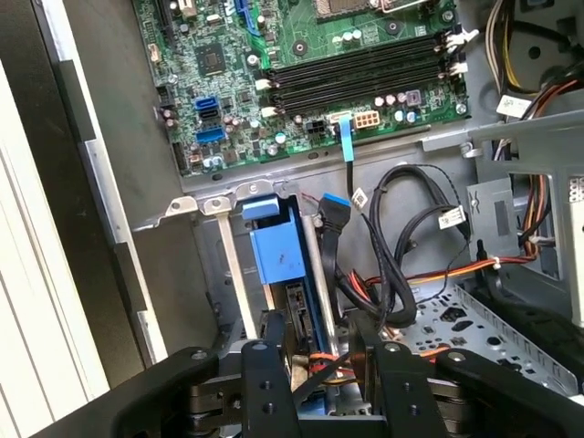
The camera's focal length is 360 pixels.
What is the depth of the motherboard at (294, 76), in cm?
28.1
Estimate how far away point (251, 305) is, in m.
0.182
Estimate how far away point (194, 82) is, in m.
0.293
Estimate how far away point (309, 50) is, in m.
0.288
